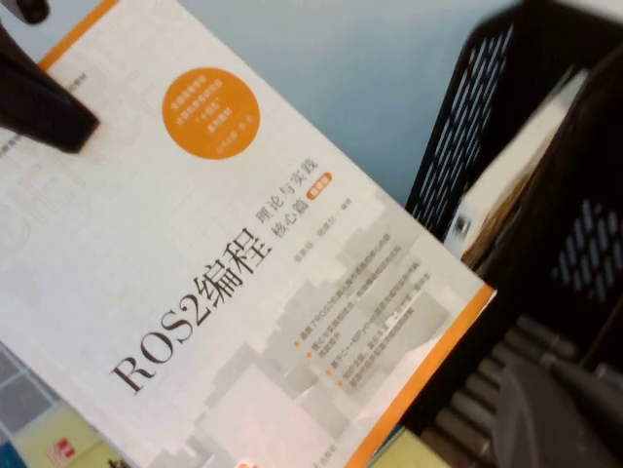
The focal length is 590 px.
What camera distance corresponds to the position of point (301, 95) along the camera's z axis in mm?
710

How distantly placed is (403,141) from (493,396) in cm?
29.3

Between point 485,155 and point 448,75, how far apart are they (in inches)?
3.46

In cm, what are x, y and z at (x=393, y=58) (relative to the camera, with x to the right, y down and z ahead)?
(8.6, -19.3, 61.0)

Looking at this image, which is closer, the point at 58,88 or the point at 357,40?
the point at 58,88

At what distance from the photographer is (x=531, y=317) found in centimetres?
58.2

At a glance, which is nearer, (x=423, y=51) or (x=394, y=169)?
(x=423, y=51)

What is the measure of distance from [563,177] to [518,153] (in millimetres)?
40

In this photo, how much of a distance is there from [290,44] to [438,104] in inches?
7.40

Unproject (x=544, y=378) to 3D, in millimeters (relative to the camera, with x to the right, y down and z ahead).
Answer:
(42, 23, 105)

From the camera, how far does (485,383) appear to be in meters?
0.52

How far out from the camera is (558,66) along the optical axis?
0.49 metres

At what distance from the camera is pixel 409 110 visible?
634mm

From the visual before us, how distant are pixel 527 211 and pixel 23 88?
0.32m

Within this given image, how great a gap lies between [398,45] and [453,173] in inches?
5.68

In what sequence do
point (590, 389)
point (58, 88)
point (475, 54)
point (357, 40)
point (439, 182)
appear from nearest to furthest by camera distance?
point (590, 389) < point (58, 88) < point (475, 54) < point (439, 182) < point (357, 40)

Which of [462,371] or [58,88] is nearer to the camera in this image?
[58,88]

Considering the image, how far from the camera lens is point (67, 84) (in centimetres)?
25.9

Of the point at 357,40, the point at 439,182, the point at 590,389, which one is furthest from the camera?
the point at 357,40

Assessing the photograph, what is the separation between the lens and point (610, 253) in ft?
1.65

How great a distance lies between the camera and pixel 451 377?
482 mm

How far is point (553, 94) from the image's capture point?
0.50m

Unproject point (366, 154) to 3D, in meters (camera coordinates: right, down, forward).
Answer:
(0.068, -0.111, 0.704)
